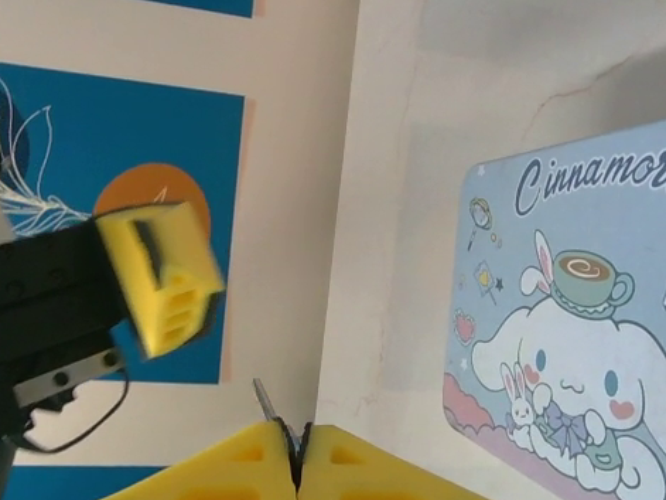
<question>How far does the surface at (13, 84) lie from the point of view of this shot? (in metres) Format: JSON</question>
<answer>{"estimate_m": 0.684}</answer>
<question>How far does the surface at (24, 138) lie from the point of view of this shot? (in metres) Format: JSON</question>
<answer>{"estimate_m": 0.693}</answer>
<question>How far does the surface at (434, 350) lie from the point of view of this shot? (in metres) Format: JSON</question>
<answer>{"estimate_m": 0.454}</answer>
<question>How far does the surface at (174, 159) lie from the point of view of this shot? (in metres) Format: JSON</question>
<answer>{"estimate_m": 0.751}</answer>
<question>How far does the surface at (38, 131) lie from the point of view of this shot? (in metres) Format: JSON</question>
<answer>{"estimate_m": 0.697}</answer>
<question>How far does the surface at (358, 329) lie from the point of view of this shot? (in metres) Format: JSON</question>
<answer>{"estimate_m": 0.630}</answer>
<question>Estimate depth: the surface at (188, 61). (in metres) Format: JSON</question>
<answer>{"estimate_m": 0.748}</answer>
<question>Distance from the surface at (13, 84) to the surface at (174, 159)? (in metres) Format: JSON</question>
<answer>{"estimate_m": 0.223}</answer>
